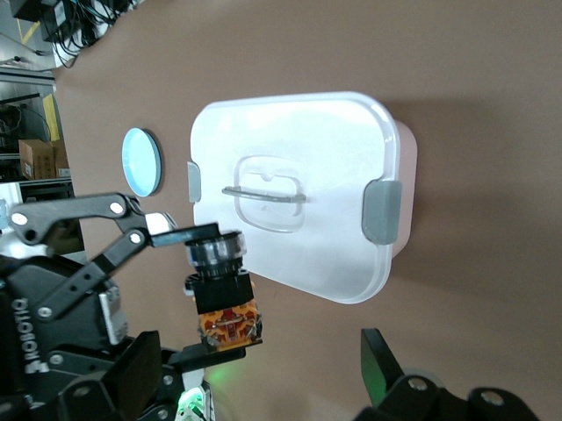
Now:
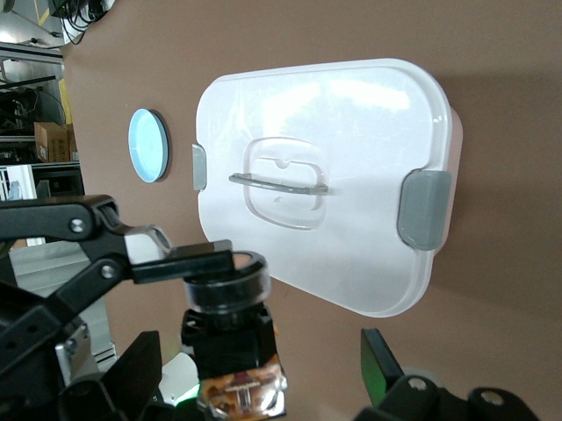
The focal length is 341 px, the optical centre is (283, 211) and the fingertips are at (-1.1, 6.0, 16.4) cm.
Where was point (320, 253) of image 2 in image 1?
[300, 252]
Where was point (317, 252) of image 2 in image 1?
[298, 251]
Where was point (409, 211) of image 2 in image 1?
[370, 214]
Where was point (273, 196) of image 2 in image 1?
[260, 205]
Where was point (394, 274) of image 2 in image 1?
[361, 266]
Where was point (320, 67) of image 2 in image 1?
[294, 97]
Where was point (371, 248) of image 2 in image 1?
[342, 245]
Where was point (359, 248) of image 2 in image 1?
[332, 246]
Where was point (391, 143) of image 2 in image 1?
[353, 159]
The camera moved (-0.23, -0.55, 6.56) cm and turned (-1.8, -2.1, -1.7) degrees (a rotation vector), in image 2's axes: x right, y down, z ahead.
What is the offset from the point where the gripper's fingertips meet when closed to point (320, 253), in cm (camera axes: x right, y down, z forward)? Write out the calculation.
Match in image 1: (300, 252)
Lens distortion: small
Without the rotation = (300, 252) rotated by (1.8, 2.1, 1.7) degrees = (311, 242)
Disparity in y = 242 - 253 = -11 px
Pixels from centre = 242 - 211 = 31 px
Depth = (focal length * move down - pixels from centre * move ahead) / disparity = (341 * (-0.55) - 31 * 6.56) / (-11) = (-187.55 - 203.36) / (-11) = -390.91 / (-11) = 35.5 cm
Right of the camera = (x - centre x) * depth / focal length = (320 - 283) * 35.5 / 341 = 3.9 cm
Down from the camera = (y - centre y) * depth / focal length = (253 - 211) * 35.5 / 341 = 4.4 cm
From the fingertips = (right, down, depth) - fingertips = (3.9, 4.4, 35.5) - (-1.1, 6.0, 16.4) = (5.0, -1.6, 19.1) cm
Would closing now pinch that exact spot? no
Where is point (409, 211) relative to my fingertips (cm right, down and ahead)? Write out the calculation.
Match in image 1: (370, 214)
Lens distortion: small
Without the rotation = (370, 214) rotated by (1.8, 2.1, 1.7) degrees = (383, 206)
Disparity in x = 383 - 409 = -26 px
Pixels from centre = 383 - 283 = 100 px
Depth = (focal length * move right - pixels from centre * move ahead) / disparity = (341 * (-0.23) - 100 * 6.56) / (-26) = (-78.43 - 656) / (-26) = -734.43 / (-26) = 28.2 cm
Right of the camera = (x - centre x) * depth / focal length = (409 - 283) * 28.2 / 341 = 10.4 cm
Down from the camera = (y - centre y) * depth / focal length = (211 - 211) * 28.2 / 341 = 0.0 cm
From the fingertips = (right, down, depth) - fingertips = (10.4, 0.0, 28.2) - (-1.1, 6.0, 16.4) = (11.5, -6.0, 11.8) cm
Would closing now pinch that exact spot? no
